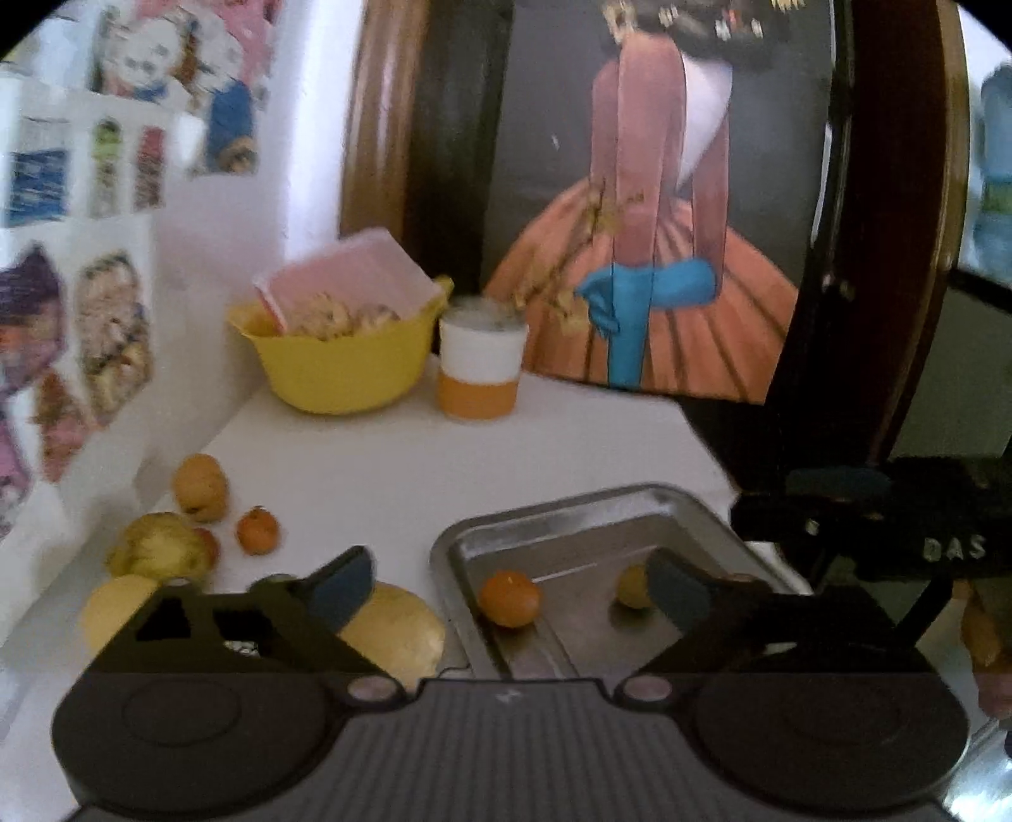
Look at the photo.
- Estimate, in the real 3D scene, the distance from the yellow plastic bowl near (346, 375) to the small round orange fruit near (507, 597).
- 239 millimetres
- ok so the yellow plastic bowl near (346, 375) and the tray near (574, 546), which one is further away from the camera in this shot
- the yellow plastic bowl
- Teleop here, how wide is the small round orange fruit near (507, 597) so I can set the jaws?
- 33 millimetres
